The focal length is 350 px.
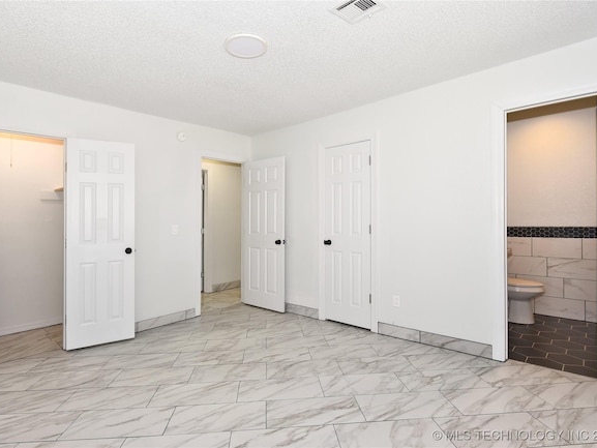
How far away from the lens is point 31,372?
2.86 m

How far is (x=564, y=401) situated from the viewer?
235 cm

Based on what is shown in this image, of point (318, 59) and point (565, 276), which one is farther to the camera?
point (565, 276)

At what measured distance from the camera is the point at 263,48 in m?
2.56

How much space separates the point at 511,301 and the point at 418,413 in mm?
2767

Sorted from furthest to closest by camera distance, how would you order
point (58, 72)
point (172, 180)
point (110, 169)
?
1. point (172, 180)
2. point (110, 169)
3. point (58, 72)

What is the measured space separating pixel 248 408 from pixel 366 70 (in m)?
2.81

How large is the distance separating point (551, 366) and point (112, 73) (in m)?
4.49

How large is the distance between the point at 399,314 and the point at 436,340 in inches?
16.6

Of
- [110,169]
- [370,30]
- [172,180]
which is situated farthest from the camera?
[172,180]

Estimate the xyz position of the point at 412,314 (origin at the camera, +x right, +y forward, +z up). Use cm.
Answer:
(116, 355, -92)

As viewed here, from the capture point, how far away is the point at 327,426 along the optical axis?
82.0 inches

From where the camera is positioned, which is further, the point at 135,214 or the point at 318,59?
the point at 135,214

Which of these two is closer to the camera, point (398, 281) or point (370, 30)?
point (370, 30)

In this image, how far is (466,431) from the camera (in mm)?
2031

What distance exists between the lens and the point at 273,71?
118 inches

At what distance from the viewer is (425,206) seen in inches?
136

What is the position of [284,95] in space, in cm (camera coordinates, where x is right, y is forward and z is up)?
(-15, 357, 132)

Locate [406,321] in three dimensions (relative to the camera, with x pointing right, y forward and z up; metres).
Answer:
(1.11, 3.59, -1.01)

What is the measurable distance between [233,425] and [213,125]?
3681 mm

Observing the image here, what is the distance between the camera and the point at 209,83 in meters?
3.21

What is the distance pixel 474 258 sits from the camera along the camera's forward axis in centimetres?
314

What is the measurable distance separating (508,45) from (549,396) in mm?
2540
